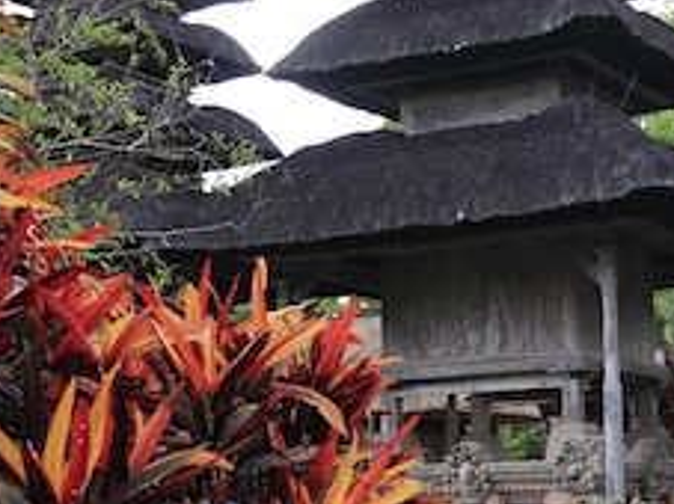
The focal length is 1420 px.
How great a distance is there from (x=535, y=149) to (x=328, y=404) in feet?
41.8

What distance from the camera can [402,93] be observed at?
1748 centimetres

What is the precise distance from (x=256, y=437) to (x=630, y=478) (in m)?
13.5

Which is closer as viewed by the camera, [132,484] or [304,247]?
[132,484]

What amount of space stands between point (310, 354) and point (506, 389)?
13.3m

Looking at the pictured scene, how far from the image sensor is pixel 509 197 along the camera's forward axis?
14353 millimetres

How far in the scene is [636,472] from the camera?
15338 millimetres

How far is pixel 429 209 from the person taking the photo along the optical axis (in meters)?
14.8

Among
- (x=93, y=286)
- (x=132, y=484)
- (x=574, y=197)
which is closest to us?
(x=132, y=484)

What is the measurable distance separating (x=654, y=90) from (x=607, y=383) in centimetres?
504

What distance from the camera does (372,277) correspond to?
719 inches

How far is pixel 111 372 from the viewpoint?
2.06 meters

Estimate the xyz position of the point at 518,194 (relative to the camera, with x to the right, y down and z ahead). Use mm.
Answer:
(1845, -587, 14312)

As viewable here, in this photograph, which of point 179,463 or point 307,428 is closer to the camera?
point 179,463

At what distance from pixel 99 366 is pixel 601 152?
1232cm

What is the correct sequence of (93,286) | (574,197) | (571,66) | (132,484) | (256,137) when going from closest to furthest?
(132,484) < (93,286) < (574,197) < (571,66) < (256,137)

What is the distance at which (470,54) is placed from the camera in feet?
53.4

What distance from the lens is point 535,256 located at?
1589 centimetres

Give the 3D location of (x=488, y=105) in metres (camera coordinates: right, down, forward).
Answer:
(1.82, -1.76, 16.82)

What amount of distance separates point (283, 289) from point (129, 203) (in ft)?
8.40

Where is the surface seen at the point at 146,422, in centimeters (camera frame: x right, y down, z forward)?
(-27, 24, 206)

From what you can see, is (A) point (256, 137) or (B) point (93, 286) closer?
(B) point (93, 286)

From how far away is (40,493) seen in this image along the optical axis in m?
1.93
